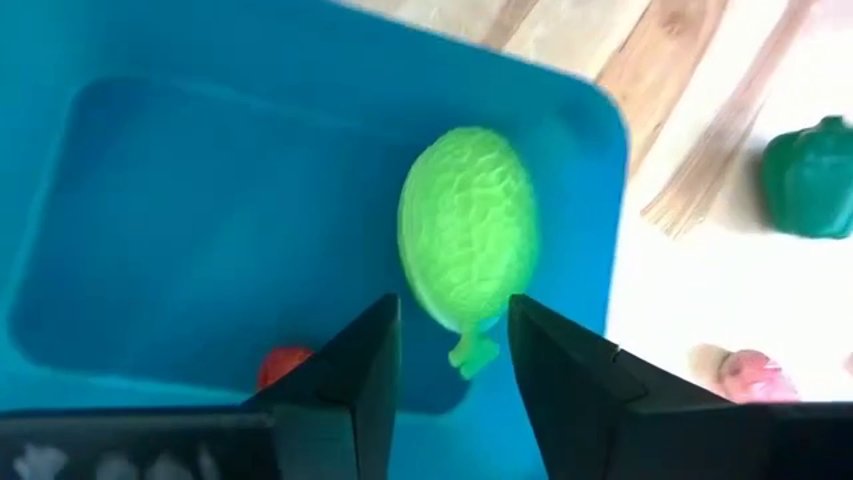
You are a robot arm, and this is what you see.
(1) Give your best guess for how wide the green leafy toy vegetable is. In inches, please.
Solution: 2 inches
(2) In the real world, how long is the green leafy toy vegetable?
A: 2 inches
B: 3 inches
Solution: B
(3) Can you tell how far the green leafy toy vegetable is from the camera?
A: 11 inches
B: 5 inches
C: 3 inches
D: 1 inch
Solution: B
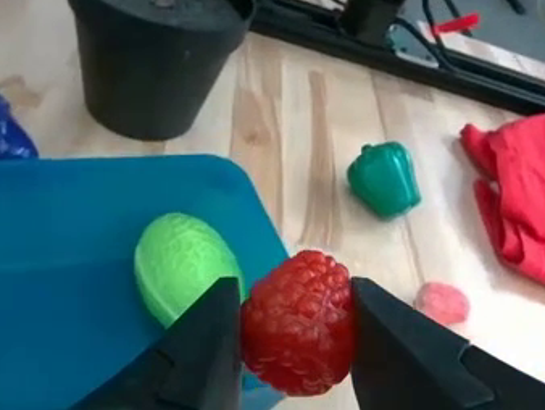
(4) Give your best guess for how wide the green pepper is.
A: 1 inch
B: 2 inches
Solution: B
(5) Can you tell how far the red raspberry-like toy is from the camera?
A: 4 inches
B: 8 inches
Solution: A
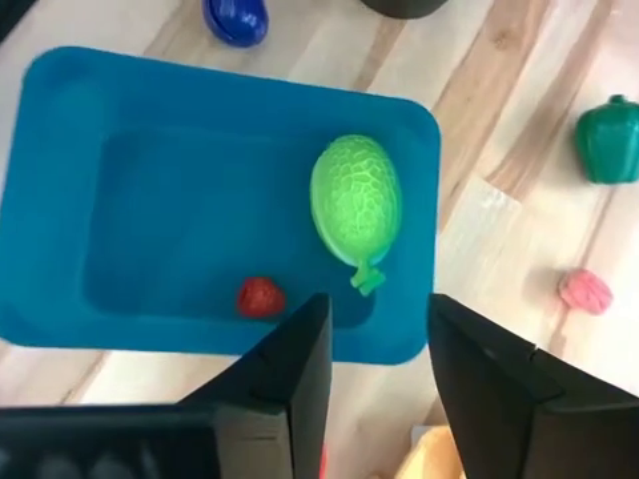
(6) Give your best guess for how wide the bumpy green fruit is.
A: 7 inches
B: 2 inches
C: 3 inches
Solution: B
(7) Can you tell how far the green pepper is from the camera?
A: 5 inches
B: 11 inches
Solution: B
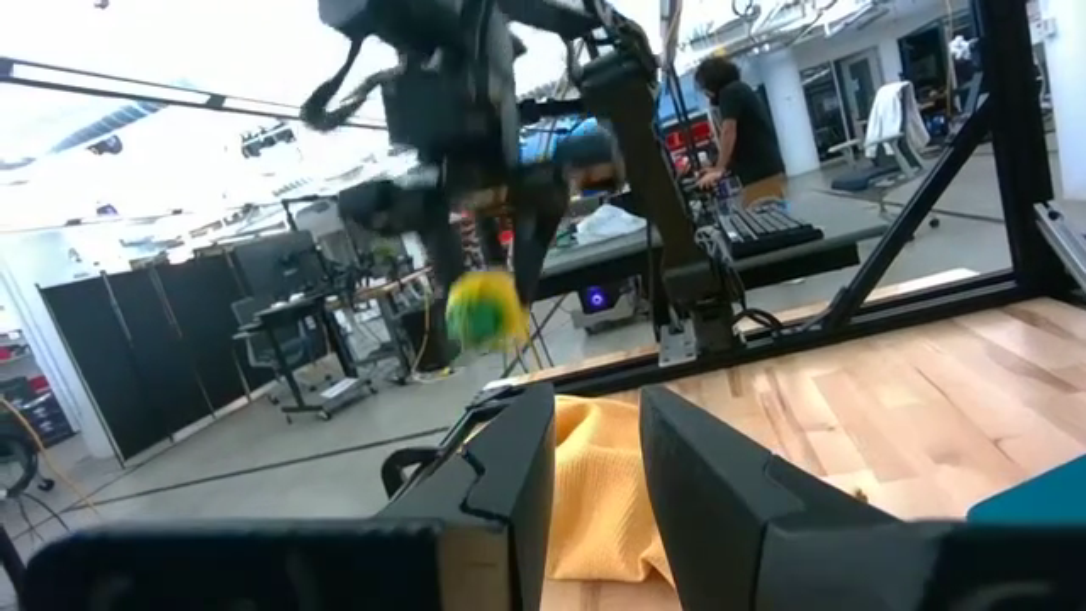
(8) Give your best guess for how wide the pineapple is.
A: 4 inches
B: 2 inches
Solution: B
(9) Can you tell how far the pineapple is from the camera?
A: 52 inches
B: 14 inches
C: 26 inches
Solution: B
